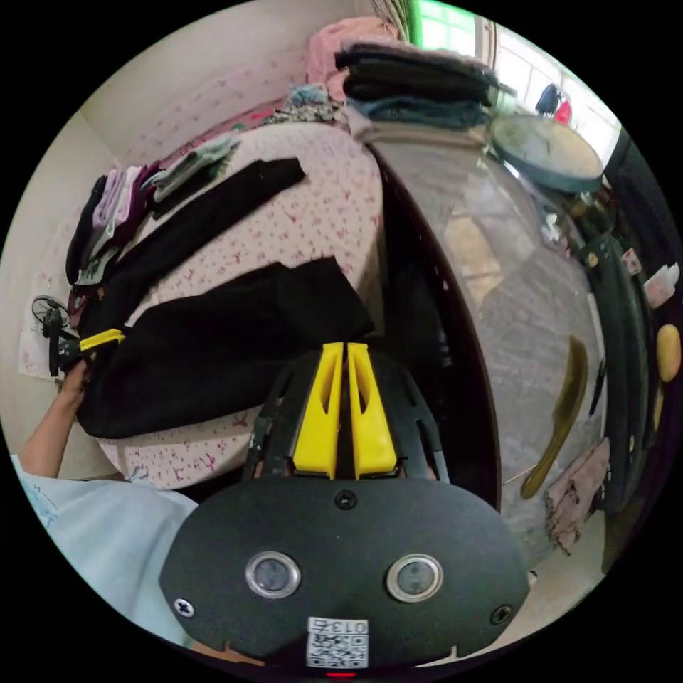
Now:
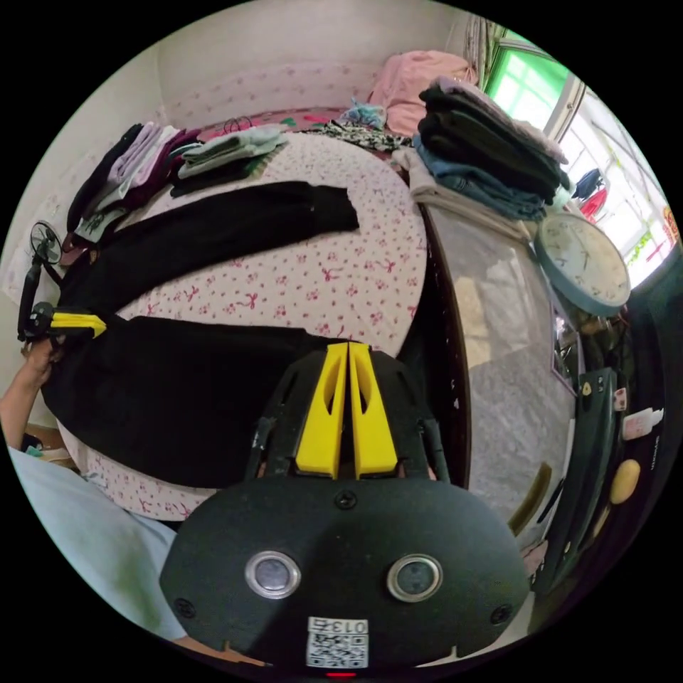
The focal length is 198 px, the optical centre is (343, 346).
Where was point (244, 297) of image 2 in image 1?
[230, 258]
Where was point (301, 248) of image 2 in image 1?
[268, 208]
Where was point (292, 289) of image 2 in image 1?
[267, 238]
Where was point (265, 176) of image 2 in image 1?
[228, 172]
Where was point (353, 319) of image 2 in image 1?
[321, 240]
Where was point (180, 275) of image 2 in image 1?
[178, 264]
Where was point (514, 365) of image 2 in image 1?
[495, 239]
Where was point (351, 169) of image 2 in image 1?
[300, 141]
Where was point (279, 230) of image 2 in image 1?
[247, 201]
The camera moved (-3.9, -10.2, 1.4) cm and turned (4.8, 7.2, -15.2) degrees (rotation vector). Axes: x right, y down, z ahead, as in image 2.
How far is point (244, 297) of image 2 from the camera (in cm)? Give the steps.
Same point in image 1: (230, 258)
Lens distortion: too large to triangulate
Depth by eye ≈ 26.0 cm
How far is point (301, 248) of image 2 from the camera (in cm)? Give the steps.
Same point in image 1: (268, 208)
Lens distortion: too large to triangulate
Depth by eye ≈ 29.3 cm
